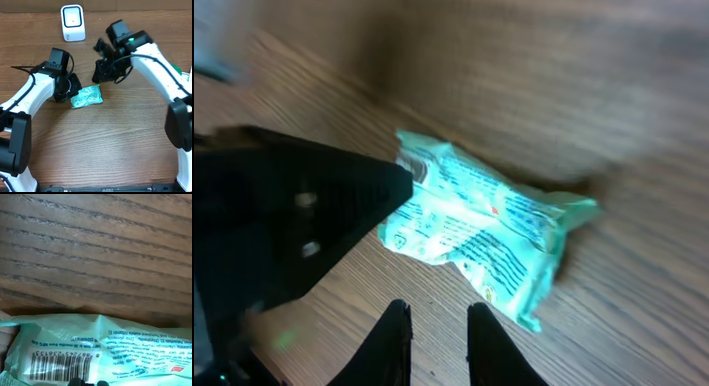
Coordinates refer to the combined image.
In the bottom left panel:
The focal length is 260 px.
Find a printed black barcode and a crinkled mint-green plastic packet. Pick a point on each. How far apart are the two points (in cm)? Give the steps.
Printed black barcode: at (60, 365), depth ~ 10.5 cm
Crinkled mint-green plastic packet: at (167, 372), depth ~ 12.5 cm
Gap across the image ~ 5.0 cm
Depth gap = 12.5 - 10.5 = 2.0 cm
Total distance = sqrt(gap across the image**2 + depth gap**2) = sqrt(5.0**2 + 2.0**2) = 5.4 cm
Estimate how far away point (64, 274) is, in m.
0.112
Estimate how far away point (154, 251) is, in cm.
12.4
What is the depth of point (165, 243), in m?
0.125
